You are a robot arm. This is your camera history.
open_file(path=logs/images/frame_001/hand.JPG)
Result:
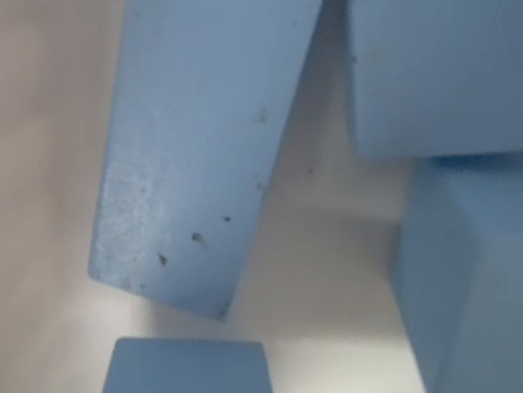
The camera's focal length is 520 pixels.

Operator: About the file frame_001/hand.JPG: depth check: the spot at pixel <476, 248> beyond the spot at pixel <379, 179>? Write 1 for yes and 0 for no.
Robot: 0
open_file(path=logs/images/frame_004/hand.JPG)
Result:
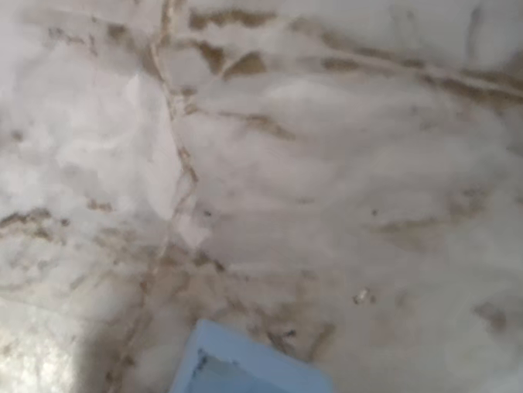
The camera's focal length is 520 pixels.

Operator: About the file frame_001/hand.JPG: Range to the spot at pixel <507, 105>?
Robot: roughly 8 cm
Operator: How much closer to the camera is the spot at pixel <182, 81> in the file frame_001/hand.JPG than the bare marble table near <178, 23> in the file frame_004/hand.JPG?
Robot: 2 cm
